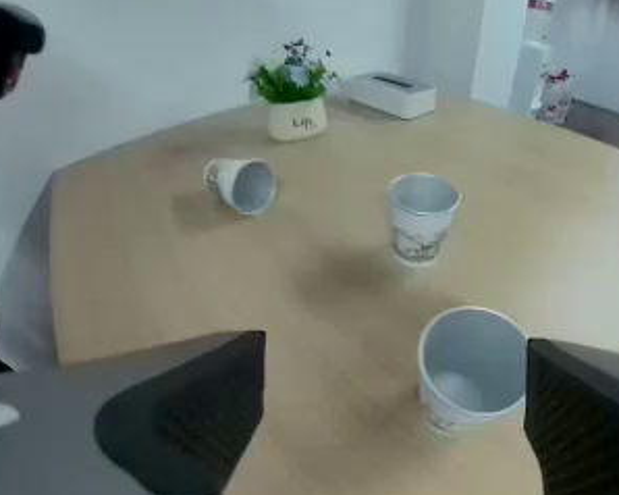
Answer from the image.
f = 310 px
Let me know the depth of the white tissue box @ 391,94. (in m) 0.648 m or so.
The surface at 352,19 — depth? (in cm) I'd say 82.3 cm.
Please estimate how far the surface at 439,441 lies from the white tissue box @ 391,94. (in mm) Approximately 672 mm.
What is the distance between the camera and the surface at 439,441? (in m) That's 0.215 m.
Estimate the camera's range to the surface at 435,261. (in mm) Somewhere near 339 mm.
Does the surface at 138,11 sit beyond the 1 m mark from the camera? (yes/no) No
